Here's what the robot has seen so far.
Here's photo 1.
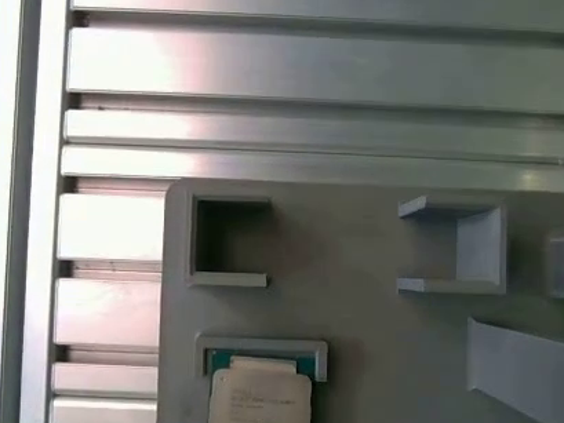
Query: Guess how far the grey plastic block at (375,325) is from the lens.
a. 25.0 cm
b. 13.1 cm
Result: a
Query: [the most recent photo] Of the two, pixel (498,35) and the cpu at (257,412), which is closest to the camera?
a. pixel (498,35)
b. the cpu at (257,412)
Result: b
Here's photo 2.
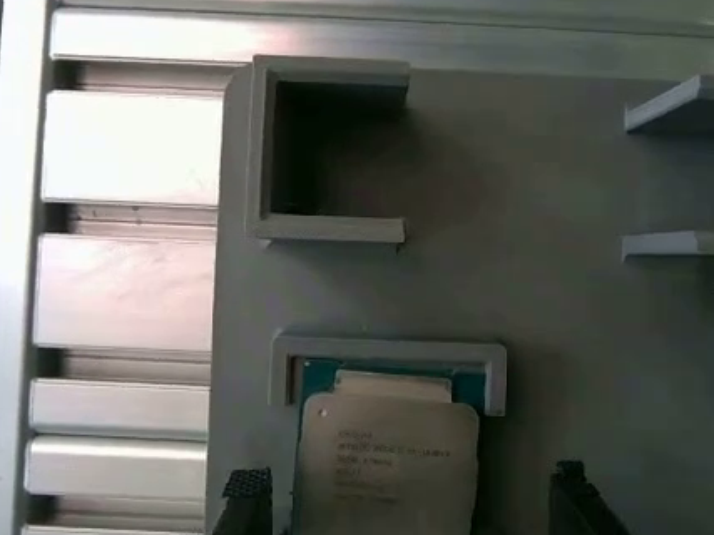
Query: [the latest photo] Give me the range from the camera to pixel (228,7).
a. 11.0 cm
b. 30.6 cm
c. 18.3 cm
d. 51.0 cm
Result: c
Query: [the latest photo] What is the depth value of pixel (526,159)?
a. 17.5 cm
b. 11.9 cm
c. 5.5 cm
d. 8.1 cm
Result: a
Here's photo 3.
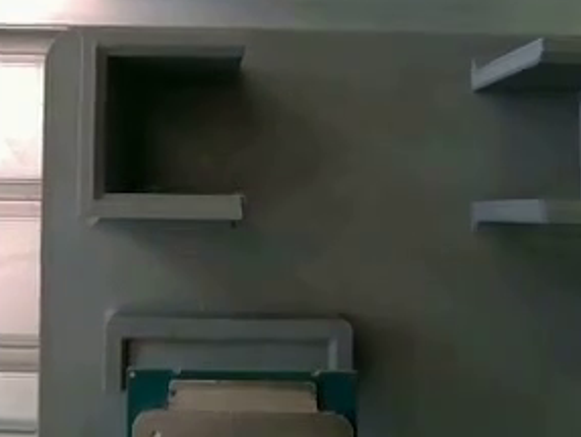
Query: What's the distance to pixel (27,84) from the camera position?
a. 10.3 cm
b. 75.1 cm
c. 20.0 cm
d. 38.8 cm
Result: c
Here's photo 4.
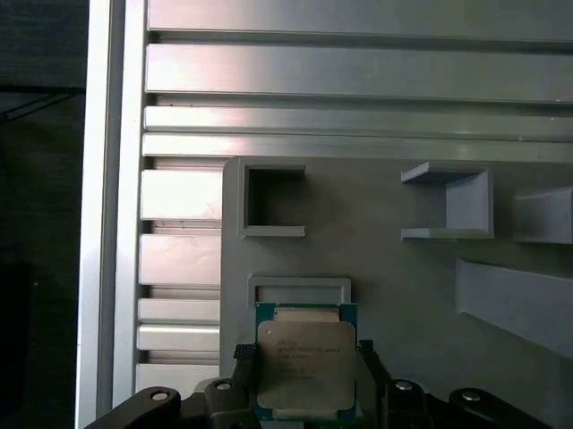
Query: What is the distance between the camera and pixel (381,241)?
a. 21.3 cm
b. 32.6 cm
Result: a
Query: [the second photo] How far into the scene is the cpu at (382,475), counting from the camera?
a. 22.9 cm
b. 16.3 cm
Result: b
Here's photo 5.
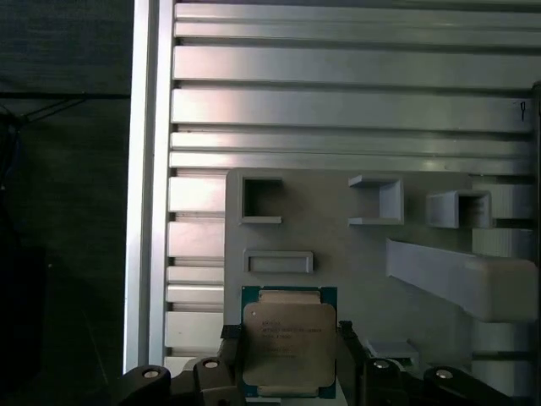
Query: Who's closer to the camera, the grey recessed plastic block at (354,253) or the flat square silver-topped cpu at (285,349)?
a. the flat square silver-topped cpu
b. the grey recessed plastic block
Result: a
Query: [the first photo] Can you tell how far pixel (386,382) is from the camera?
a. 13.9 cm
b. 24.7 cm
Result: b
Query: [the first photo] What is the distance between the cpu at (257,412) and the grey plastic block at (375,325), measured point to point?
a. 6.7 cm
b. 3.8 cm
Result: a
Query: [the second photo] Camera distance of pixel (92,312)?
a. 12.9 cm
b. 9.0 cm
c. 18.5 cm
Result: c
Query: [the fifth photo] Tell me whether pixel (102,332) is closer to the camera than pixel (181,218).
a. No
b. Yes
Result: a
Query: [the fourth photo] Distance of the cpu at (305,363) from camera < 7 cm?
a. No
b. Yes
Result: a
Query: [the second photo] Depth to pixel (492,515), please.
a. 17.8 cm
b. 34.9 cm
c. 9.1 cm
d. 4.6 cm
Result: a
